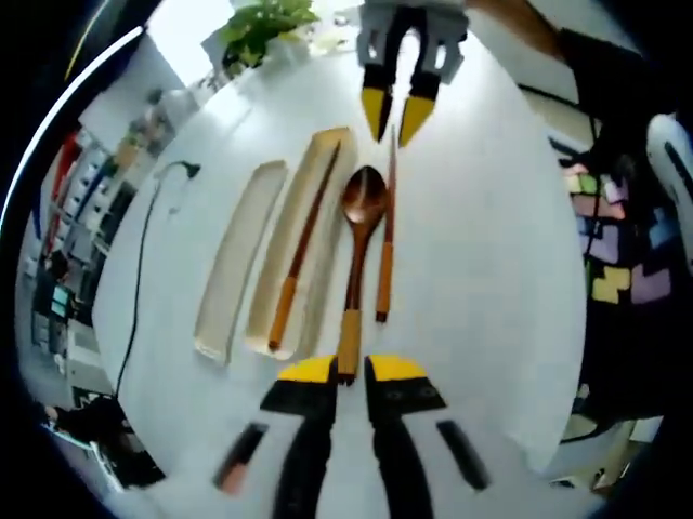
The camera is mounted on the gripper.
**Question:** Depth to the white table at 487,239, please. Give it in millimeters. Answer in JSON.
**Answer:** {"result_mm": 158}

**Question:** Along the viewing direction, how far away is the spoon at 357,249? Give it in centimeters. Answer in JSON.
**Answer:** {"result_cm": 17.7}

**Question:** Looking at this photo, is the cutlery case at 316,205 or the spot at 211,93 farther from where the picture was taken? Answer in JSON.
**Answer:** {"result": "spot at 211,93"}

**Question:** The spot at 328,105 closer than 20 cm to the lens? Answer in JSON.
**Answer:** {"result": false}

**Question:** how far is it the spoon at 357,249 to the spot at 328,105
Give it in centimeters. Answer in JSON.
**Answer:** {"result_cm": 28.2}

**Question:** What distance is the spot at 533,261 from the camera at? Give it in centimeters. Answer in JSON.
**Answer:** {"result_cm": 13.9}

